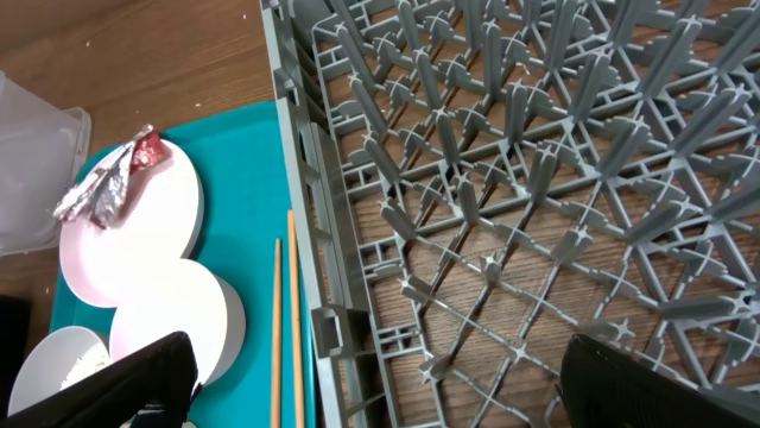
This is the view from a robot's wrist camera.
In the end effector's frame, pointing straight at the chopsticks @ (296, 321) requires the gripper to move down.
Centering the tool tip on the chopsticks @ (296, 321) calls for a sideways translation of 7.2 centimetres to the left.
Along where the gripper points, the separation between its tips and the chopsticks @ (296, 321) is 19.7 centimetres.
